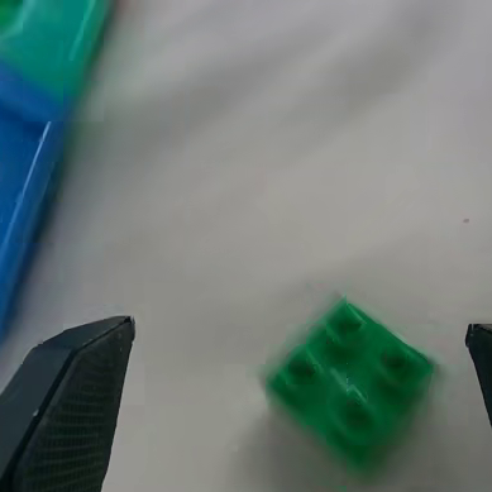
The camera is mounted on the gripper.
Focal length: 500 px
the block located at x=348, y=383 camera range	0.121 meters
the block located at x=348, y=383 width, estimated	0.034 meters
